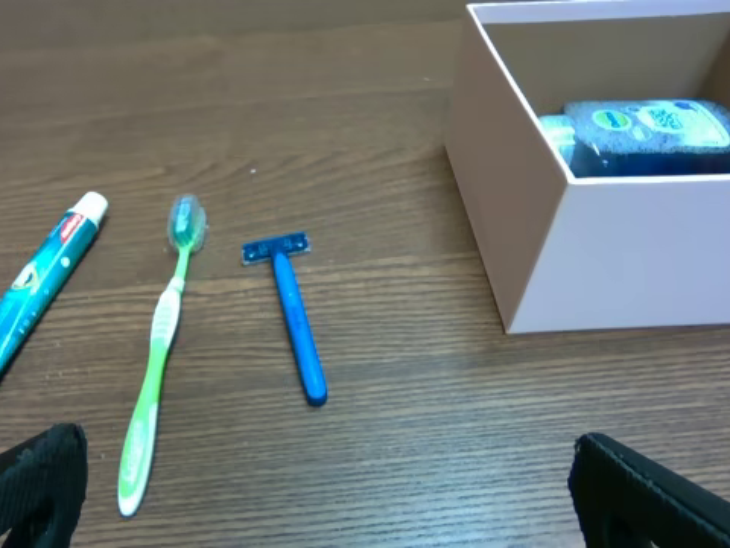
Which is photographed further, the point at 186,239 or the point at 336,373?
the point at 186,239

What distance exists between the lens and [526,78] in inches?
13.97

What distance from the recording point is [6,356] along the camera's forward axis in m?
0.24

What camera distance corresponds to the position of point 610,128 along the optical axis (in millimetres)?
325

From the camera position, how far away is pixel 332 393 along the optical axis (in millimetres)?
244

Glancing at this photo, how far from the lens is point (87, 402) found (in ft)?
0.78

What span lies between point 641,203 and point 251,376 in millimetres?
192

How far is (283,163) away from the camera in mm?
375

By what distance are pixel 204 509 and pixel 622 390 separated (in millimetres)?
204

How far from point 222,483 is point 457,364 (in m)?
0.13

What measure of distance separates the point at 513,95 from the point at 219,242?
0.631 ft

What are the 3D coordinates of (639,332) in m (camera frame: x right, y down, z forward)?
(0.147, 0.031, 0.273)

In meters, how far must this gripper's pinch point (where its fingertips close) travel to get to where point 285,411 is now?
0.15

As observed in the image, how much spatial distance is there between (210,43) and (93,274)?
0.34 m

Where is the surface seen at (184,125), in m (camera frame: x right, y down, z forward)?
(-0.153, -0.126, 0.410)

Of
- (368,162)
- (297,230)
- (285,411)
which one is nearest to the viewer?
(285,411)

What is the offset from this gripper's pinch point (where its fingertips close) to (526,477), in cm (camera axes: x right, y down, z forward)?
(7.7, 5.4, 12.4)

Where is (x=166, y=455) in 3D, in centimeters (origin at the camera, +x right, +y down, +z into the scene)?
(-9.1, 8.3, 22.0)

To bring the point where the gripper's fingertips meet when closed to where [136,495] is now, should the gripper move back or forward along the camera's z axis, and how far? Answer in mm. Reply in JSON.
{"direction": "forward", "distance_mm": 108}

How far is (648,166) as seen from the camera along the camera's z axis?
324mm

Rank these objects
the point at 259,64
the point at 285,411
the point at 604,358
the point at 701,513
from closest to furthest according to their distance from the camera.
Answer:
the point at 701,513 → the point at 285,411 → the point at 604,358 → the point at 259,64

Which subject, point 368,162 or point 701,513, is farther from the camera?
point 368,162

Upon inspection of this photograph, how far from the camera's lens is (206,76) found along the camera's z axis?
470 mm

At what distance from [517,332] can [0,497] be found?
242 mm

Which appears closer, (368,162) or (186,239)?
(186,239)

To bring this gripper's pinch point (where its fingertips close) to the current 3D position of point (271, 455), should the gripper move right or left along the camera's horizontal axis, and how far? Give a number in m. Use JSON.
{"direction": "left", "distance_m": 0.036}

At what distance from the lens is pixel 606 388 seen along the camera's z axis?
0.25 metres
